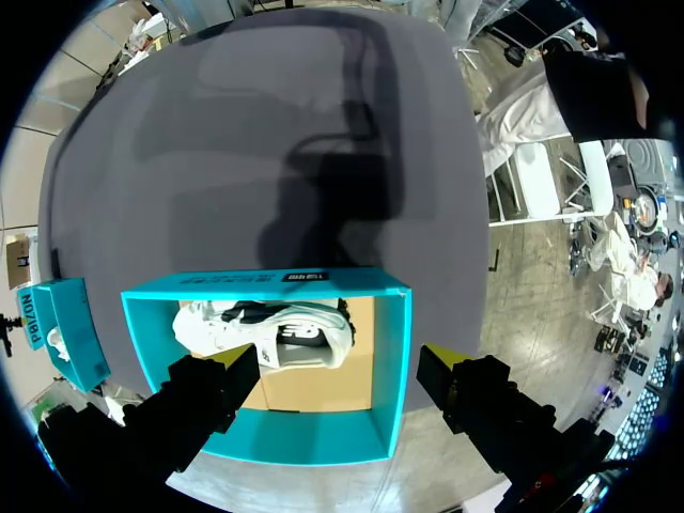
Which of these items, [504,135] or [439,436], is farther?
[439,436]

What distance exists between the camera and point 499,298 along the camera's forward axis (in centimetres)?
126.8

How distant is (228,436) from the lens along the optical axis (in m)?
0.282

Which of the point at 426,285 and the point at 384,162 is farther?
the point at 426,285

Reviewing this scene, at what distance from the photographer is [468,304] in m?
0.385

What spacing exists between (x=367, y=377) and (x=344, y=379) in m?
0.042

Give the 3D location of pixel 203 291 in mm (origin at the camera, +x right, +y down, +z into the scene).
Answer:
(-151, 33, 216)

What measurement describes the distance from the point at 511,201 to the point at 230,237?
164.4cm

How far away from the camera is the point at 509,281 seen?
1.258 m

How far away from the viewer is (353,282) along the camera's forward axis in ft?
0.814

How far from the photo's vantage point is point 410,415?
4.413 feet

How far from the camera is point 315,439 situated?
1.004ft

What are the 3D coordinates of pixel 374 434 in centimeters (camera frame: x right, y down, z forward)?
(6.1, 31.1, 31.6)

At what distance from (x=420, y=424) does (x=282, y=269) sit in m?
1.811

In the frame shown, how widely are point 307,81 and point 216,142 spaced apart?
0.196 metres

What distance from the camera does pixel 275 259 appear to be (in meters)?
0.346

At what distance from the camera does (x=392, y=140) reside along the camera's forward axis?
0.338 meters

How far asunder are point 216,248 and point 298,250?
5.58 inches

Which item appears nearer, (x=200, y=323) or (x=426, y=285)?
(x=200, y=323)

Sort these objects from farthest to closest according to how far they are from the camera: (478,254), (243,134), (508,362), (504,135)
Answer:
(508,362) > (504,135) > (478,254) > (243,134)

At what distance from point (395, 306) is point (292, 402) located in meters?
0.298

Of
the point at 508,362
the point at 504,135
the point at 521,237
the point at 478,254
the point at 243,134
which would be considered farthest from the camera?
the point at 508,362

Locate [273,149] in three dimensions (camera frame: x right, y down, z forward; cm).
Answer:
(-11.0, -18.3, 32.4)
